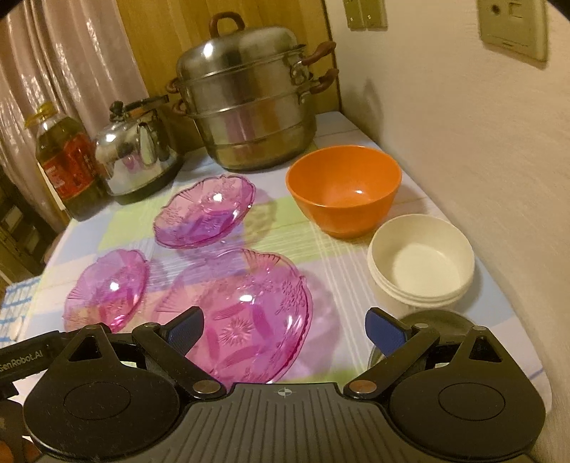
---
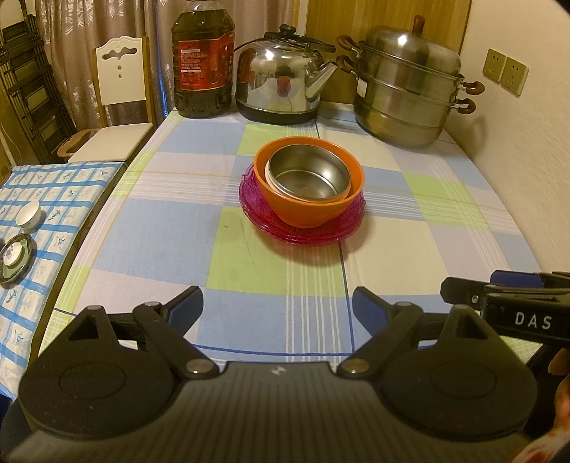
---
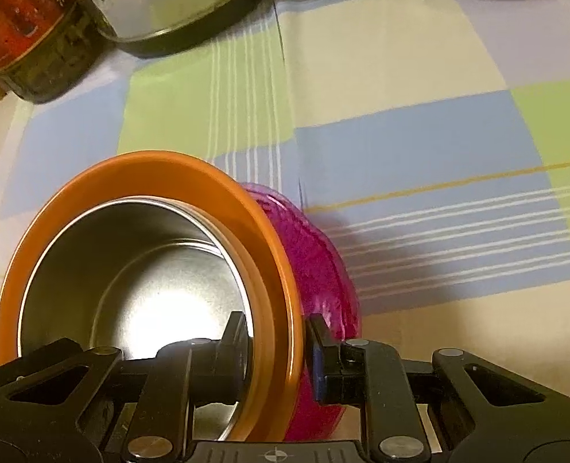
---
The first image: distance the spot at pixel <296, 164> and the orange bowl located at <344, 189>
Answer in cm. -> 8.3 centimetres
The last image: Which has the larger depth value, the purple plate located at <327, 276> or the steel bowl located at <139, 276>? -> the purple plate
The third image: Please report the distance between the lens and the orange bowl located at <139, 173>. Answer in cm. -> 15.7 centimetres
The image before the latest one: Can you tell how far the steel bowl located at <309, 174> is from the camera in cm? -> 40.4 centimetres
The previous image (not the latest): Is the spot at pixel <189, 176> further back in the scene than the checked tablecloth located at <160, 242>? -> yes
